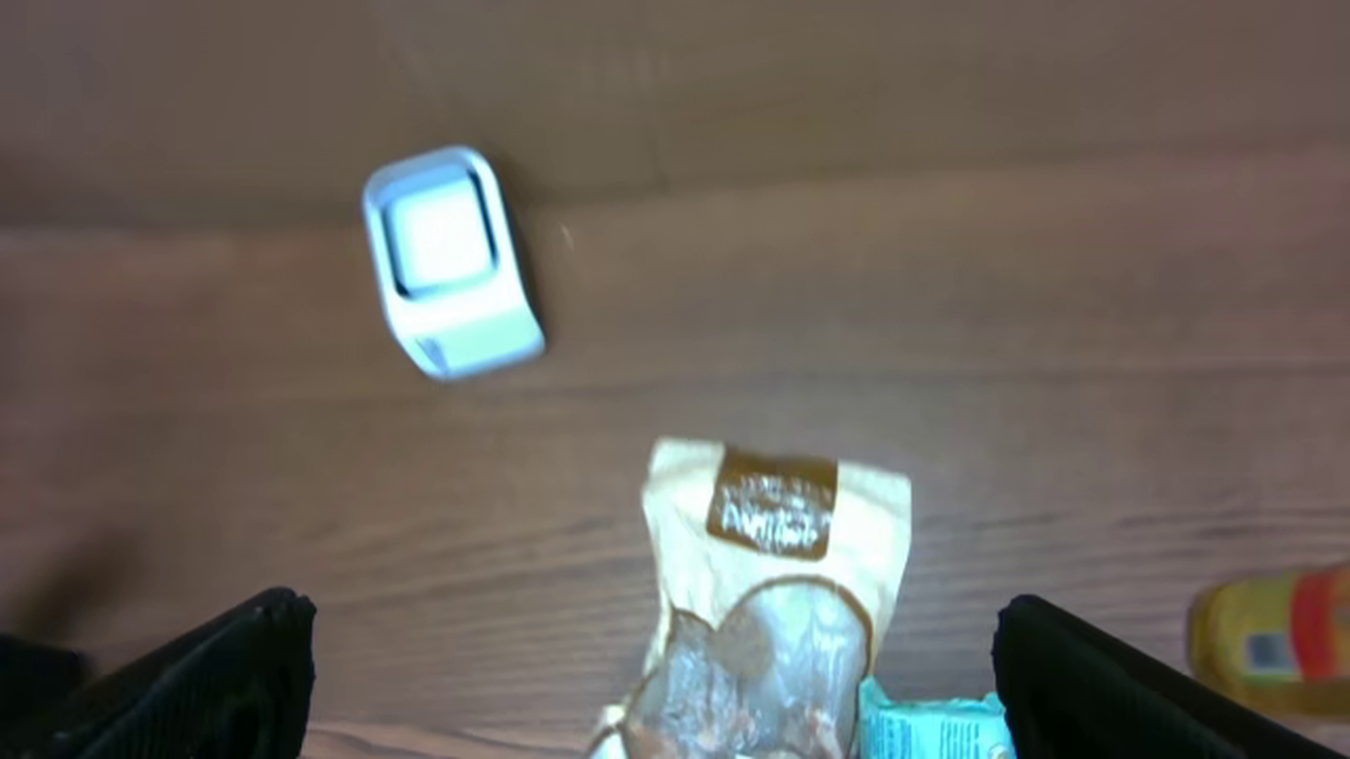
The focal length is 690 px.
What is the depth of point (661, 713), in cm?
34.0
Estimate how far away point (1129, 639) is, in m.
0.354
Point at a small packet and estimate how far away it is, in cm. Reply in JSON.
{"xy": [912, 728], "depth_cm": 32.5}
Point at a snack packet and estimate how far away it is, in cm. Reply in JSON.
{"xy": [781, 530], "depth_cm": 39.1}
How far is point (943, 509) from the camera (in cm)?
39.7
